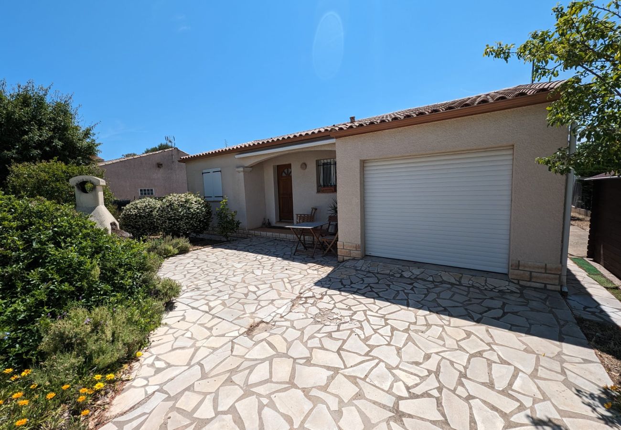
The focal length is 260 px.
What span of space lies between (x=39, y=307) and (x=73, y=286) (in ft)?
1.18

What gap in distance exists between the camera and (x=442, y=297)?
14.0ft

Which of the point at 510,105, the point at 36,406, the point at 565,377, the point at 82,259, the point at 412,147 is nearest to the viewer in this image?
the point at 36,406

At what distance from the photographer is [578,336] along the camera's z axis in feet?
10.2

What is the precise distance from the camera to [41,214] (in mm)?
3377

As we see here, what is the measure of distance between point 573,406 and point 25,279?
5.39 meters

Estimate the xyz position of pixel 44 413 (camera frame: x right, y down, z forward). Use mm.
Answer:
(-2090, 1556, 2025)

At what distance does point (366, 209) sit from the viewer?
20.2ft

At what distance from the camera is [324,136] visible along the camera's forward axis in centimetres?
743

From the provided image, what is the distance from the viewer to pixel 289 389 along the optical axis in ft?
8.01

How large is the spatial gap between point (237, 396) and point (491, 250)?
488 centimetres

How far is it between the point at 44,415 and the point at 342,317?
3089 mm

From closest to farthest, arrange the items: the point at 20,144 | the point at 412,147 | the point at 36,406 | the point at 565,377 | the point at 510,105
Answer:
the point at 36,406, the point at 565,377, the point at 510,105, the point at 412,147, the point at 20,144

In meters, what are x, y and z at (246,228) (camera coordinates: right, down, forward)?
(-2.64, 0.56, 10.57)

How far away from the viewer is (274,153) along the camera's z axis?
888 centimetres

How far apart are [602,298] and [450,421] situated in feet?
13.8

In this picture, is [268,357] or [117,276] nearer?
[268,357]

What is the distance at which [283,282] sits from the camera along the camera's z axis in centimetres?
526

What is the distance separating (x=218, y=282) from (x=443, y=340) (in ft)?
13.8

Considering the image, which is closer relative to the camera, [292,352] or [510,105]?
[292,352]

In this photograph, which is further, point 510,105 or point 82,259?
point 510,105

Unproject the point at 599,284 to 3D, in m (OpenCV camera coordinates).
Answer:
(5.35, 1.30, 4.77)

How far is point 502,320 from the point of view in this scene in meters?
3.53
